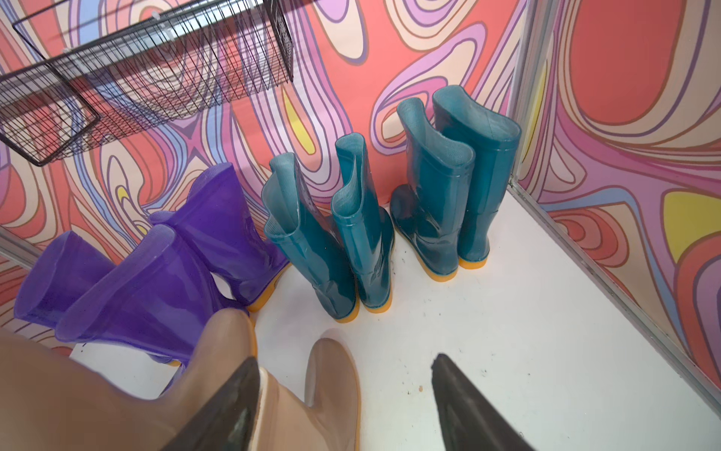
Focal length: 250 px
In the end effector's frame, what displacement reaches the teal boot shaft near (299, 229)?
2.2 inches to the left; 1.6 inches down; 7.4 inches forward
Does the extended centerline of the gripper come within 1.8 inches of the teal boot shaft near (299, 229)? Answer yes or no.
no
